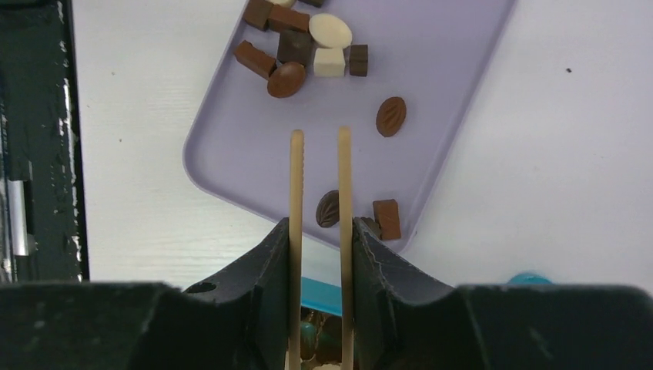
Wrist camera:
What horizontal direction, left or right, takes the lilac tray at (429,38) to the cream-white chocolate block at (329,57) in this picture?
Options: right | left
left
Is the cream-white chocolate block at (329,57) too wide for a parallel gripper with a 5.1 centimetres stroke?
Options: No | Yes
No
